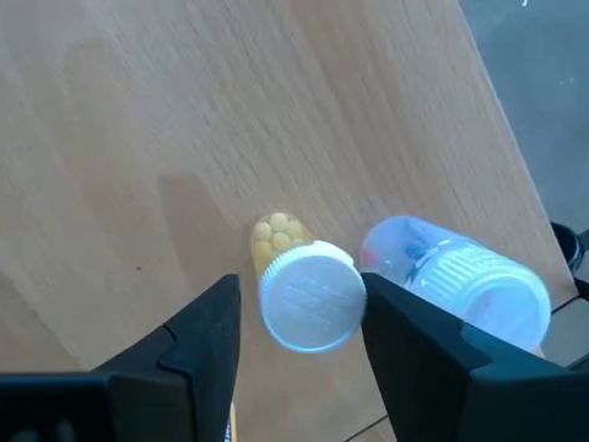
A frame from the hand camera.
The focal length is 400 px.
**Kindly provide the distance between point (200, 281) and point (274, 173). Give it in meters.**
A straight line from point (200, 281) to point (274, 173) would be 0.051 m long.

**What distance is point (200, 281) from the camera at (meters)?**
Relative to the camera, point (200, 281) sits at a depth of 0.152 m.

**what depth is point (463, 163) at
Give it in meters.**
Seen from the camera, point (463, 163) lies at a depth of 0.164 m.

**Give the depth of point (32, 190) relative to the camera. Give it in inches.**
Point (32, 190) appears at a camera distance of 5.3 in.

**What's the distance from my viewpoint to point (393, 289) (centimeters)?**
Point (393, 289) has a depth from the camera of 9.5 cm.

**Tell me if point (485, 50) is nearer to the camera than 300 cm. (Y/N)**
Y

